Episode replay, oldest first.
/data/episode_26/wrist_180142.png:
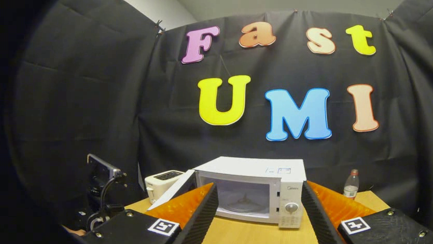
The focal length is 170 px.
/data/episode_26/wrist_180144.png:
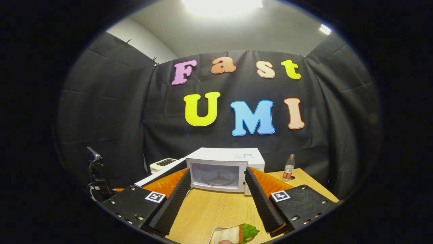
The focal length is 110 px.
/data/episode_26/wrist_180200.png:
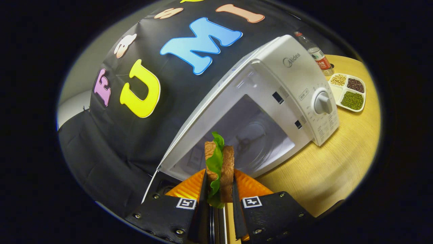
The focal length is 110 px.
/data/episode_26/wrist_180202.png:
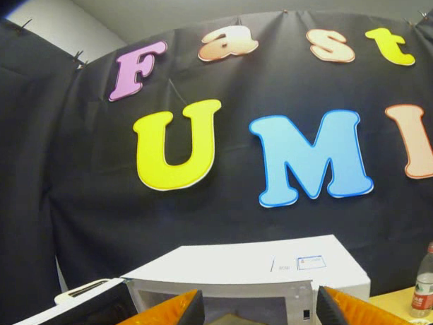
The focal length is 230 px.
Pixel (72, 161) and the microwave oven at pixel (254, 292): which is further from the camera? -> Pixel (72, 161) is further.
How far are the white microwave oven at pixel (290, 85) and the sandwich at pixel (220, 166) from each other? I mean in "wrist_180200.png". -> Just about 14.3 centimeters.
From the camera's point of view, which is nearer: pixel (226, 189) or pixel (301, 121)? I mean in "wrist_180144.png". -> Pixel (226, 189), I think.
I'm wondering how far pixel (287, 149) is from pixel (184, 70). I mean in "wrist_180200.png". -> Best guess: 50.0 centimeters.
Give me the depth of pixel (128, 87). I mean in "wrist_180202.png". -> The depth is 86.7 centimeters.
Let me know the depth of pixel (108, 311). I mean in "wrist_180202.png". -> 24.8 centimeters.
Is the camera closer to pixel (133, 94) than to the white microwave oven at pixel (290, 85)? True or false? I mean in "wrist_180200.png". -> False.
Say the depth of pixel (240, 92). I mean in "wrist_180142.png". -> The depth is 90.3 centimeters.
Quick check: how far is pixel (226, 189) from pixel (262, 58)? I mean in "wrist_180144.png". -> Around 126.8 centimeters.
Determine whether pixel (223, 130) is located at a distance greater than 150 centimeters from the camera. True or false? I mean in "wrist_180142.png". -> False.
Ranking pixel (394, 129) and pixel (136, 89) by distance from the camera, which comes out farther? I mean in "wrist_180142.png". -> Pixel (136, 89) sits farther back.
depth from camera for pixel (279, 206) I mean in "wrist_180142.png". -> 44.2 centimeters or so.
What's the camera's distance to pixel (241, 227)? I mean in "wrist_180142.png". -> 49.0 centimeters, roughly.
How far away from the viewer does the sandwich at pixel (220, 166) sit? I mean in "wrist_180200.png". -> That's 12.1 centimeters.
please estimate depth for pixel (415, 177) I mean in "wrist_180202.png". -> About 49.6 centimeters from the camera.
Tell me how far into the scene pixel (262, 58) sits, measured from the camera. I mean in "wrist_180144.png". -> Approximately 84.5 centimeters.
